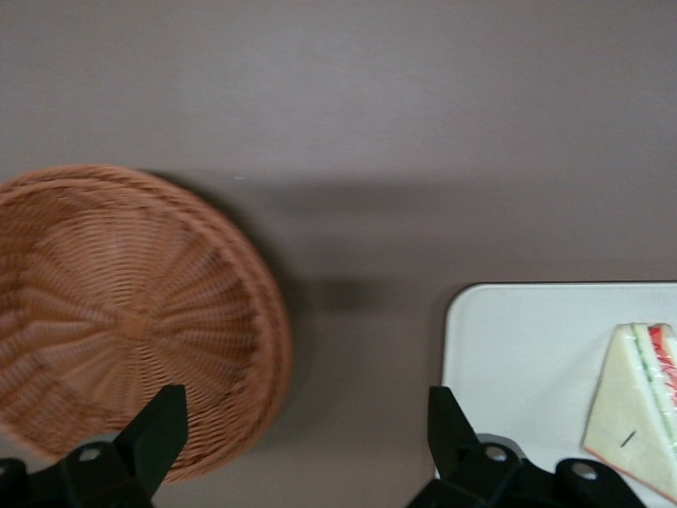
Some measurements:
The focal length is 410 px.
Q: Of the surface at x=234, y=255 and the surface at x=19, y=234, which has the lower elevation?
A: surface at x=19, y=234
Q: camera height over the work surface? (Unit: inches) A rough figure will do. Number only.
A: 14
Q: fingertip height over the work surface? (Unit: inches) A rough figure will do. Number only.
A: 8
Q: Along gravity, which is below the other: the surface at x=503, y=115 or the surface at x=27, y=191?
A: surface at x=503, y=115
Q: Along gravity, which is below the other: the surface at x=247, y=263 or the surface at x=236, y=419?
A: surface at x=236, y=419
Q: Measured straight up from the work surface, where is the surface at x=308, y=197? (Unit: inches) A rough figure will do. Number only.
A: 0
